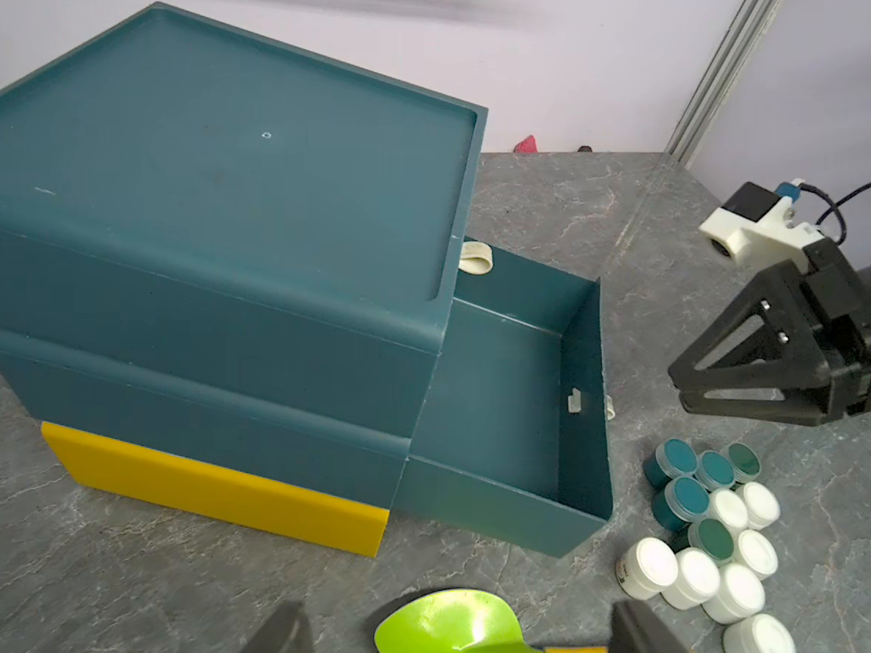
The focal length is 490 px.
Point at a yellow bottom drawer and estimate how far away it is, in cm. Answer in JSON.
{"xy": [215, 487], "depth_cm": 29.6}
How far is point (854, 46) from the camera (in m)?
0.674
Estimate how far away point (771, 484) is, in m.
0.476
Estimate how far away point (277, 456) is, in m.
0.268
